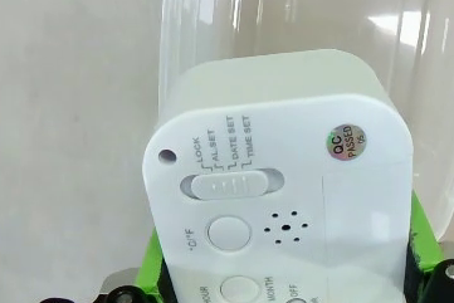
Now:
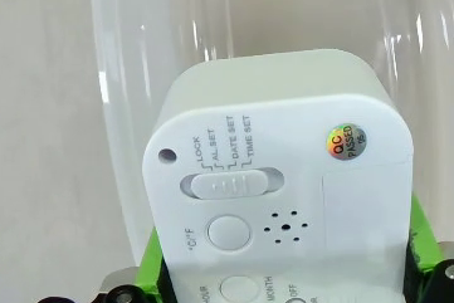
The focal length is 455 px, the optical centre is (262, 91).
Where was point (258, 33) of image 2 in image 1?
out of view
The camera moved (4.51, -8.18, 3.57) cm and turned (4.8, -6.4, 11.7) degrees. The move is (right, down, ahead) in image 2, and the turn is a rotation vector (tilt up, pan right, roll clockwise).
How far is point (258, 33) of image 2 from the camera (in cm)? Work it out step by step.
Same point in image 1: out of view, so can't triangulate
Depth by eye ≈ 33.2 cm
